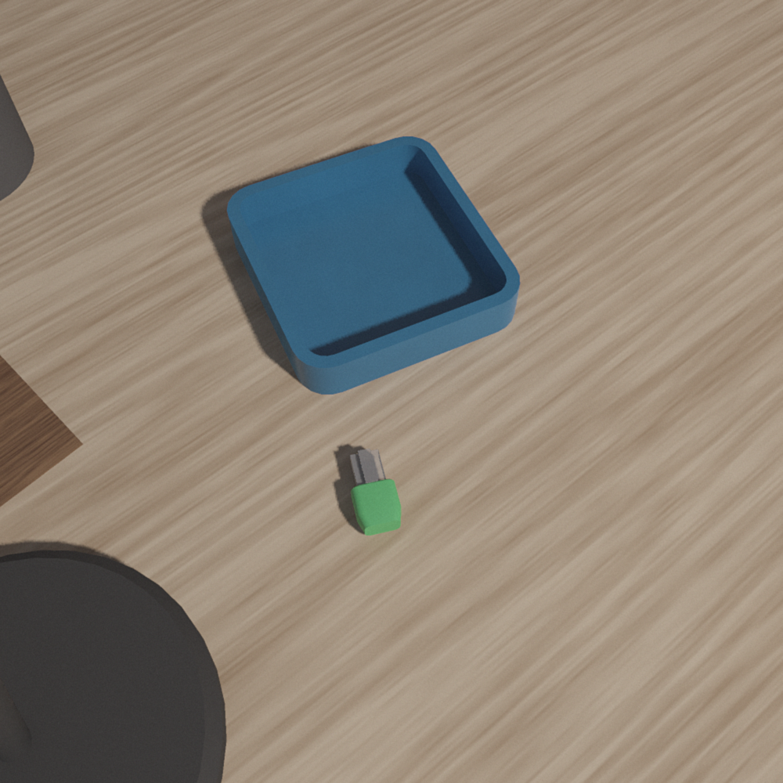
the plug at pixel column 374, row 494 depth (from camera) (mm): 346
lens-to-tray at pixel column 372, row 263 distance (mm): 417
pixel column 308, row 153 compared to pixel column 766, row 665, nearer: pixel column 766, row 665
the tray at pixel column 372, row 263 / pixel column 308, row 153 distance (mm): 83
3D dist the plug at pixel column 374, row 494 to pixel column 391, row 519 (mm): 12
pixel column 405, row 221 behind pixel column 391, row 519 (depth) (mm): 89
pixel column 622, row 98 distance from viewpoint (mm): 480
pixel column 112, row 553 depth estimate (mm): 346
